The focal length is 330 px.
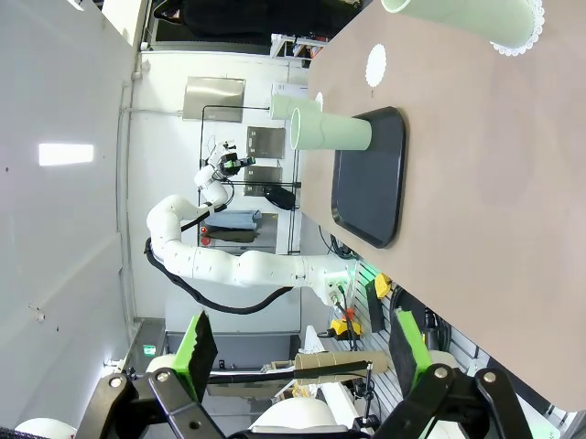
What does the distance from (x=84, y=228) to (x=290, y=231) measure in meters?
2.671

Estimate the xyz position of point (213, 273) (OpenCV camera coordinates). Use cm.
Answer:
(-26.7, 14.0, 105.2)

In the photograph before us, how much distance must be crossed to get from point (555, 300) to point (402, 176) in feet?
1.136

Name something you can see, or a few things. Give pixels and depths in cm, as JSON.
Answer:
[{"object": "cup", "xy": [458, 18], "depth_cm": 24.4}]

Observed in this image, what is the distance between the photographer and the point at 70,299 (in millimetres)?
2564

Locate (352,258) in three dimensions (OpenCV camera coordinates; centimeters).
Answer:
(18.7, 9.2, 109.7)

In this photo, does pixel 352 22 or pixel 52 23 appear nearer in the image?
pixel 352 22

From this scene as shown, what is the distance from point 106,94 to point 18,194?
6.272 ft

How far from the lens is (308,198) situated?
3.837 ft

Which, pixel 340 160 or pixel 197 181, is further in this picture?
pixel 197 181

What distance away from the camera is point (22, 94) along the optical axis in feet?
5.140

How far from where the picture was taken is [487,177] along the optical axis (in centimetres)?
35.1

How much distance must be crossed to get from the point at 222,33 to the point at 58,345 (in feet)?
9.641

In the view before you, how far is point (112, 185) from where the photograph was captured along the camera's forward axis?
3646 mm

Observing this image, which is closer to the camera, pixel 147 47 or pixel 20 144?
pixel 20 144

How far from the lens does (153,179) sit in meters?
4.151

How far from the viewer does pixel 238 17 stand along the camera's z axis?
2.079 metres

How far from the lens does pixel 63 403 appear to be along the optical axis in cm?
212.5
